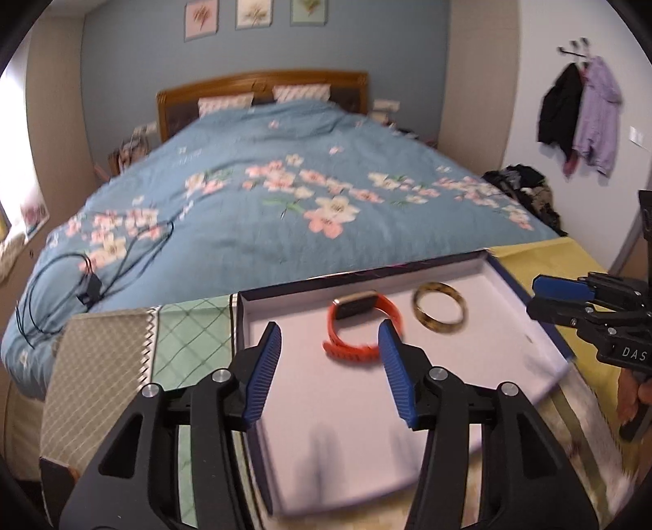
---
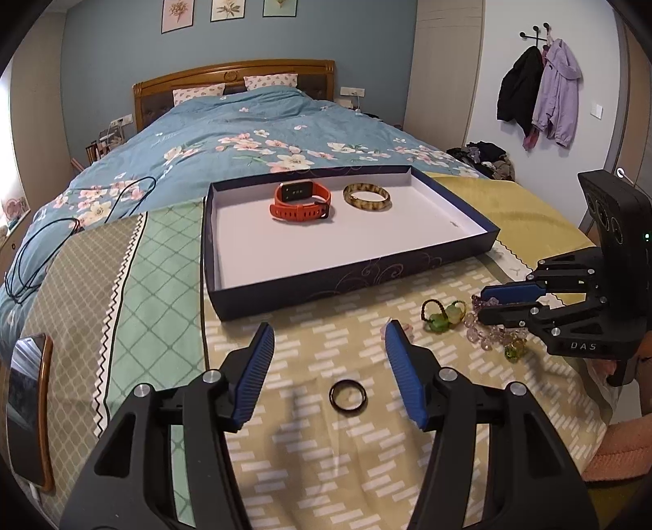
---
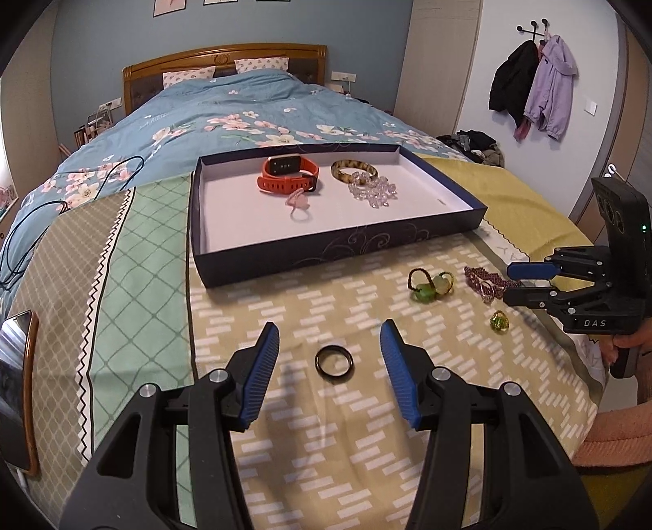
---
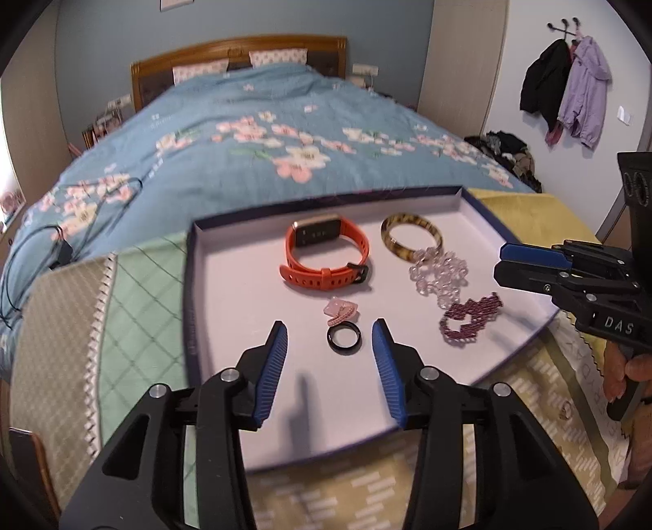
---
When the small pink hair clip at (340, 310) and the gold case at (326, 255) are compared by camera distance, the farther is the gold case.
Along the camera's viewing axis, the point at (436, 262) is 20 cm out.
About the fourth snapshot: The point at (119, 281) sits 17 cm from the camera.
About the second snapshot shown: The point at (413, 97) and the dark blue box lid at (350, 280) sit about 272 cm from each other.
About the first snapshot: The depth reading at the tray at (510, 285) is 24 cm.
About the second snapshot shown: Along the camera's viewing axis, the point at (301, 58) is 167 cm out.
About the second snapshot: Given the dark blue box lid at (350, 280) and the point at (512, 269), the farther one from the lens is the point at (512, 269).
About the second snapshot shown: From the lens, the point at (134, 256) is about 21 cm away.
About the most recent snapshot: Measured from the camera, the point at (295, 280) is 17 cm away.
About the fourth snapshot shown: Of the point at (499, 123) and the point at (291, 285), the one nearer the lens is the point at (291, 285).
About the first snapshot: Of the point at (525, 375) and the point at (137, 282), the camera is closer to the point at (525, 375).
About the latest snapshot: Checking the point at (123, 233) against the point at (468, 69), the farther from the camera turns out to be the point at (468, 69).
